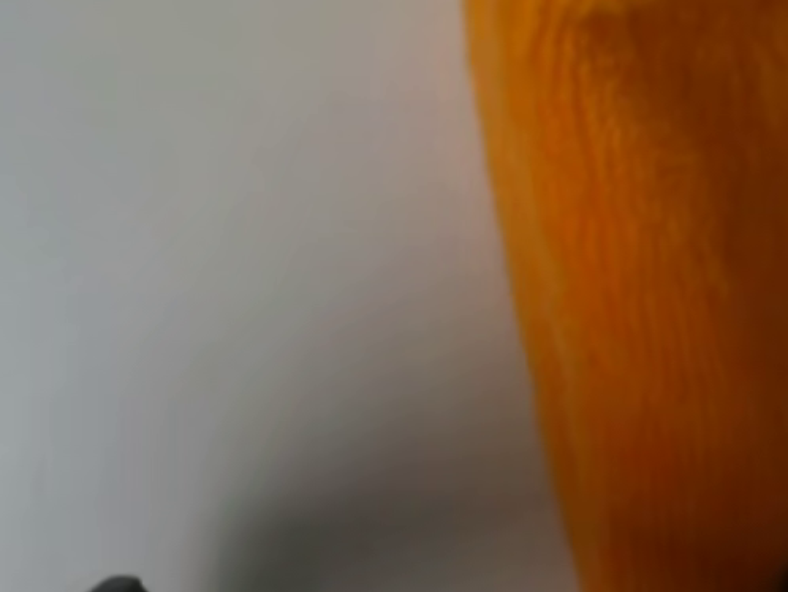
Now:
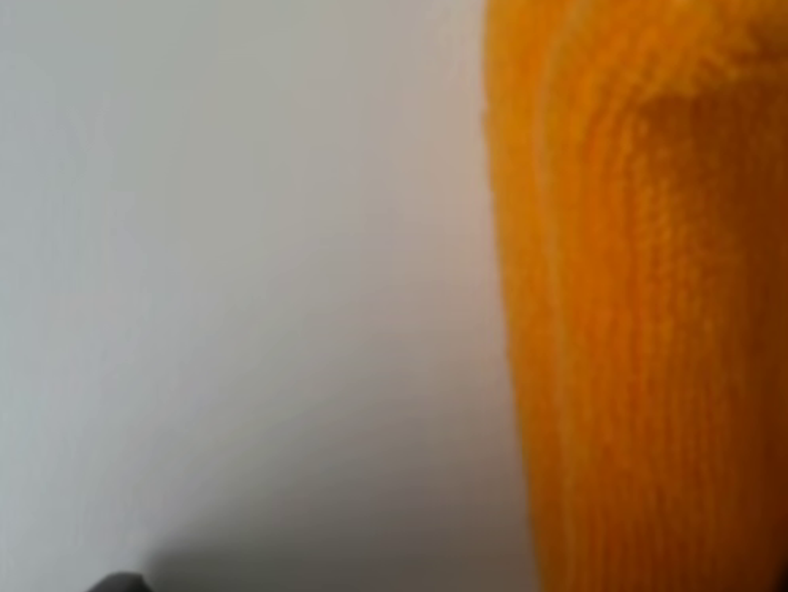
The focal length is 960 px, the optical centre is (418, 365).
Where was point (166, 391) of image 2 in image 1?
[202, 246]
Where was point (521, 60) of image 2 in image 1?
out of view
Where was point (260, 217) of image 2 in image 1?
[277, 87]
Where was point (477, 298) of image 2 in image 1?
[472, 156]
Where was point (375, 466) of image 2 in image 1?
[387, 309]
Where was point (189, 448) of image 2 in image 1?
[223, 296]
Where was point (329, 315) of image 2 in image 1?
[342, 175]
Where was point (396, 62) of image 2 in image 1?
out of view
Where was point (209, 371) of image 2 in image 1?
[238, 227]
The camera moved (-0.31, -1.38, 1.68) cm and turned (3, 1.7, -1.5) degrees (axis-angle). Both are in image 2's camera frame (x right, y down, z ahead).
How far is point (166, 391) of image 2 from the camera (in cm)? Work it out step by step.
In image 1: (202, 246)
Lens distortion: small
With the camera's turn undone = (202, 246) rotated by (-3, -1.7, 1.5) degrees = (176, 290)
Shift in y = 290 - 391 = -101 px
Pixels from centre = 290 - 365 = -75 px
Depth = (focal length · move down - pixels from centre · move ahead) / shift = (960 · (-1.38) - (-75) · 1.68) / (-101) = (-1324.8 - (-126)) / (-101) = -1198.8 / (-101) = 11.9 cm
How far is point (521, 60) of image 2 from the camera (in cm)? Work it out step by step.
In image 1: out of view, so can't triangulate
Depth ≈ 10.6 cm
